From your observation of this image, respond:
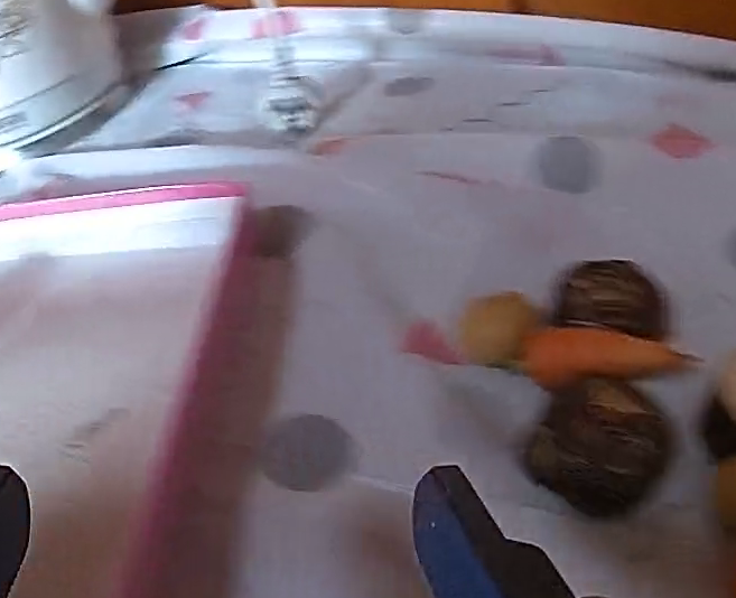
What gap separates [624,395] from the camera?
0.654 feet

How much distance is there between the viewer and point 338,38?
43.0 cm

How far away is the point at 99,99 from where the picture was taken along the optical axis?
0.421m

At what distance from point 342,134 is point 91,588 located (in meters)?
0.263

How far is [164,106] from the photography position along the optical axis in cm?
42.1

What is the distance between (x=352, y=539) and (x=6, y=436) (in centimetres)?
13.4

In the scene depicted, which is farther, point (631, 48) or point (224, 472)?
point (631, 48)

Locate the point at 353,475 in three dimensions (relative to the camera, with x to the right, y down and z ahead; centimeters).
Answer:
(-0.3, 5.5, 21.0)

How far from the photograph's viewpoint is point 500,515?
0.197m

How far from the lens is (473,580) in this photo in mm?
95

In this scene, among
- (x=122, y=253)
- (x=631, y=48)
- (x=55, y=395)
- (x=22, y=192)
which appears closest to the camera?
(x=55, y=395)

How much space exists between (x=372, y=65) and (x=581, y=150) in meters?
0.176

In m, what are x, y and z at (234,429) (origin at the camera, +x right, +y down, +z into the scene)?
(-0.044, 0.044, 0.224)

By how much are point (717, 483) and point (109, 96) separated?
41.8 cm

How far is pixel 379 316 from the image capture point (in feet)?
0.852

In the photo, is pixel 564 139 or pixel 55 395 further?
pixel 564 139

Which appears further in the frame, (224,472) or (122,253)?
(122,253)

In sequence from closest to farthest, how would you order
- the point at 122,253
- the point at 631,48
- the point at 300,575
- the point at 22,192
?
the point at 300,575, the point at 122,253, the point at 22,192, the point at 631,48

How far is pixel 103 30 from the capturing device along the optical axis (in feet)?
1.351

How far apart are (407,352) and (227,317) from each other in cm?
6.7

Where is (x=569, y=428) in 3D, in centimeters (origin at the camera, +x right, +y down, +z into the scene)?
(6.0, 3.7, 19.6)

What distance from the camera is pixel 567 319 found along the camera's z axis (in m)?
0.236

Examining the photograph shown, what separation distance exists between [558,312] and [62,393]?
0.607ft
